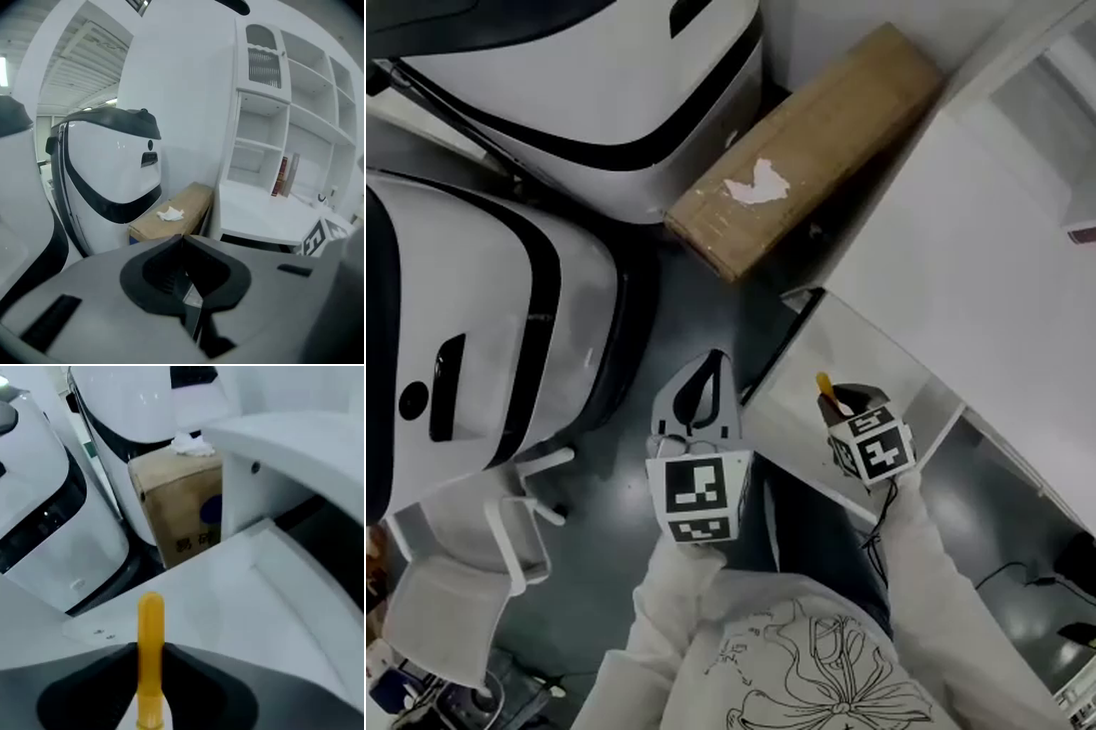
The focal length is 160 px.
[INFO] the screwdriver @ (150, 660) range from camera: 3.7 in
[INFO] sensor-to-drawer @ (234, 599) distance: 9.0 in
[INFO] closer to camera (point (96, 655) vs point (229, 425)): point (96, 655)
[INFO] point (63, 420) depth from viewpoint: 31.4 in
[INFO] spatial distance the drawer @ (234, 599) to point (229, 425): 8.1 in
[INFO] point (138, 415) depth: 15.0 in
